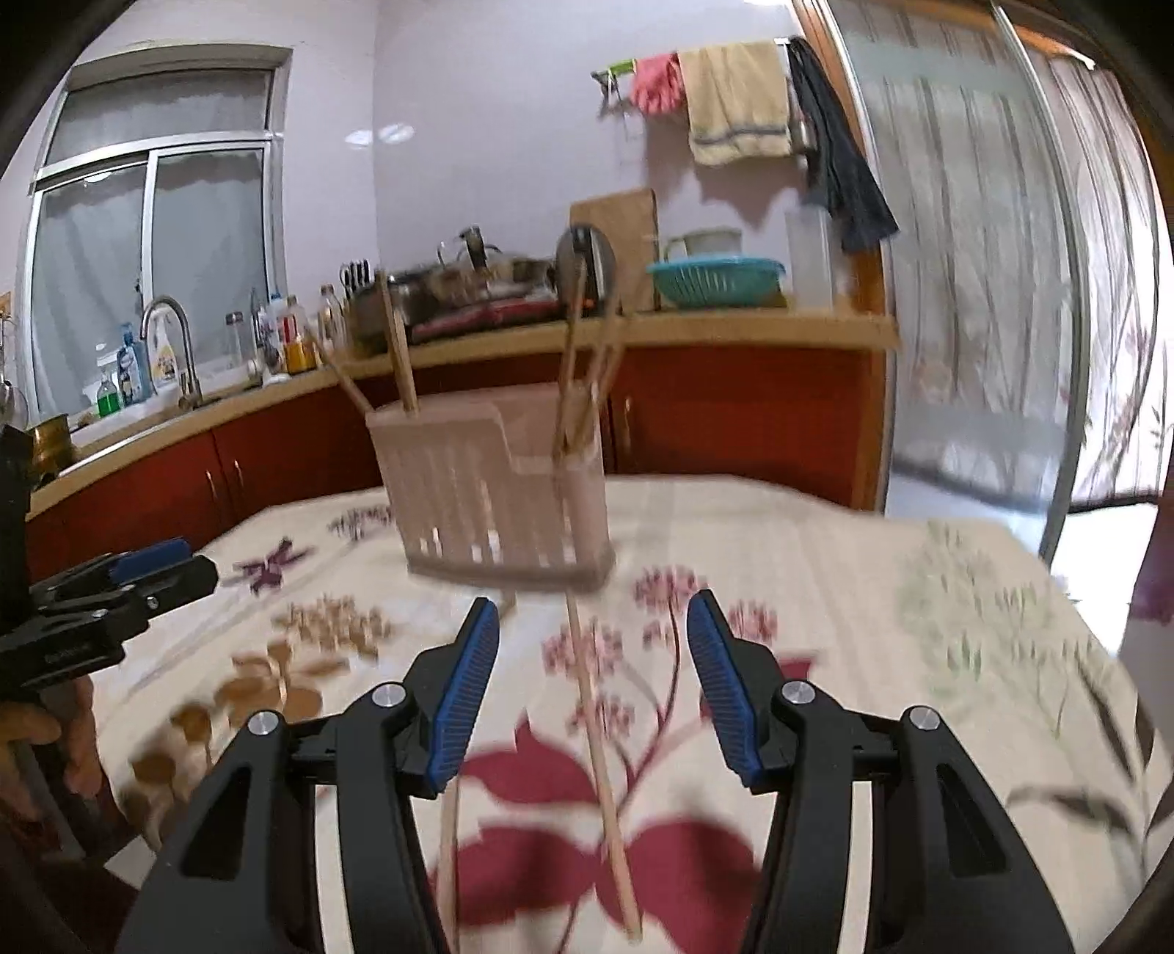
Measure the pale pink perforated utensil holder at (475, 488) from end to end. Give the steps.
True size ≈ 15.9 cm
Endpoints: (478, 391), (503, 588)
Size in pixels = √((503 - 478)² + (588 - 391)²) = 199 px
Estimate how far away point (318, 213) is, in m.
1.240
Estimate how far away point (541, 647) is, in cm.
28.1
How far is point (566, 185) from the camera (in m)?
1.082
